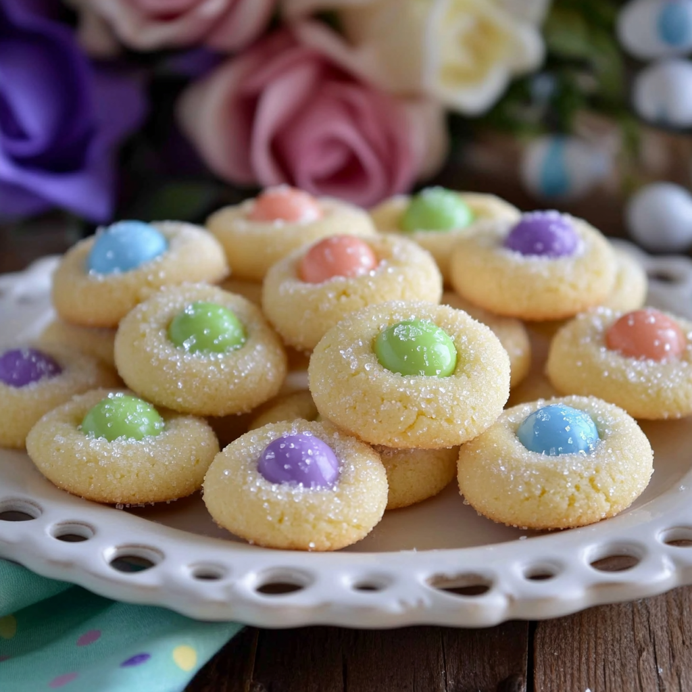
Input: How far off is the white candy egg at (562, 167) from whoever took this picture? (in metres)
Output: 0.491 metres.
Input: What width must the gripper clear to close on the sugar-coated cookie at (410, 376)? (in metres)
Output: 0.042 metres.
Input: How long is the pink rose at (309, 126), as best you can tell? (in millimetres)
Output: 89 millimetres.
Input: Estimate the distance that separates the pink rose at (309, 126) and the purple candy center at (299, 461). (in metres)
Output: 0.212 metres.
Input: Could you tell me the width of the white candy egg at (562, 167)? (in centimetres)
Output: 2.0 centimetres.
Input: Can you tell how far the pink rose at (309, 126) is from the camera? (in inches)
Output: 19.5 inches.
